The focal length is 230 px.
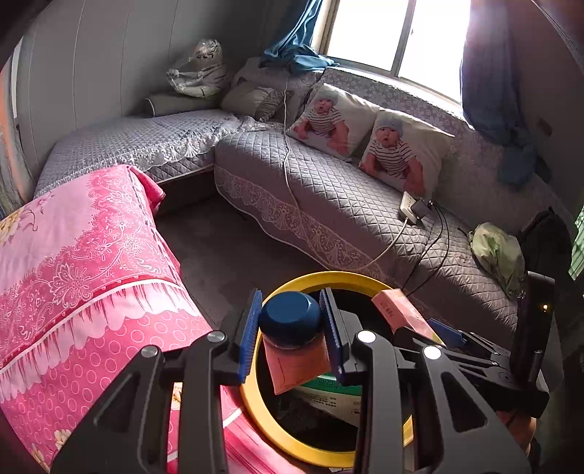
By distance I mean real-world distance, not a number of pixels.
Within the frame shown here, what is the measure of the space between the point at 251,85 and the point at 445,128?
1309 millimetres

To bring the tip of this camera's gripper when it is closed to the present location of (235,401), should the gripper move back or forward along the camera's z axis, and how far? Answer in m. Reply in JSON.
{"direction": "forward", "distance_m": 0.045}

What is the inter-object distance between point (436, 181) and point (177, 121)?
1449mm

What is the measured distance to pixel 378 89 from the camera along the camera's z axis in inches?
39.51

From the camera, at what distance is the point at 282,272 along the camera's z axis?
0.976 metres

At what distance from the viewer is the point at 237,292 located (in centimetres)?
86.5

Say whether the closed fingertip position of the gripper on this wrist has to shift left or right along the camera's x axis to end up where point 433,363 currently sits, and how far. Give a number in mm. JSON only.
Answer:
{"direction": "right", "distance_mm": 48}

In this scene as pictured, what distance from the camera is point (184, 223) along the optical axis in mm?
1083

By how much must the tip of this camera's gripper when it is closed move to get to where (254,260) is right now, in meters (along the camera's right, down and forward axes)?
(-0.170, 0.072, 0.867)

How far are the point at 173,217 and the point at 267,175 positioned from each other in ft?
2.051

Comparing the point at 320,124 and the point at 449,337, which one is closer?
the point at 449,337

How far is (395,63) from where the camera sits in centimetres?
115.1

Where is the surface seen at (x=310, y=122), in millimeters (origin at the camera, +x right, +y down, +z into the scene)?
(93, -592, 1049)

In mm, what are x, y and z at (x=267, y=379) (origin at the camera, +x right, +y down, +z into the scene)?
(-28, 161, 217)

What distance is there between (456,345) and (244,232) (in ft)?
3.438

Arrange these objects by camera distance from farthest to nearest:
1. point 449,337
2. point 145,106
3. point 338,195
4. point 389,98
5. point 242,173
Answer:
point 145,106 > point 389,98 > point 242,173 > point 338,195 > point 449,337

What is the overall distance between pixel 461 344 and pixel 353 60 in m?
1.940

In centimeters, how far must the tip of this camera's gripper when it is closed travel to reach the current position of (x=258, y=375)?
14.8

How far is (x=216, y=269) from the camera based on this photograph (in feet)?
3.054

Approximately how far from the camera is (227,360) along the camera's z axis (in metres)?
0.067

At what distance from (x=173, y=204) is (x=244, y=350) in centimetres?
113.8

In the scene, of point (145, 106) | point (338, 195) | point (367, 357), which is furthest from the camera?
point (145, 106)

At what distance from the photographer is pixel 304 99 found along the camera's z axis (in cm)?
123.4

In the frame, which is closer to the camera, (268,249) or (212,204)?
(268,249)

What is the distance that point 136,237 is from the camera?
274 mm

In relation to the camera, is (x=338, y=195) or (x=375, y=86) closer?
(x=338, y=195)

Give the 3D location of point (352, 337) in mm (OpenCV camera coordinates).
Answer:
(24, 40, 81)
